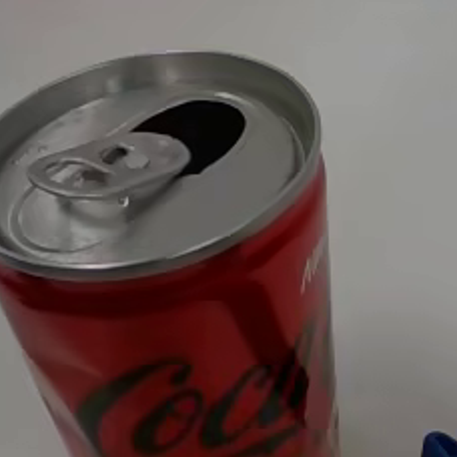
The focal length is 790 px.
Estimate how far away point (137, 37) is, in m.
0.371
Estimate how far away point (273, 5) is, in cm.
36.6
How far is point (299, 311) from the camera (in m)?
0.111
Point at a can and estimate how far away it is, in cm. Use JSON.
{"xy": [163, 397], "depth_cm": 11.0}
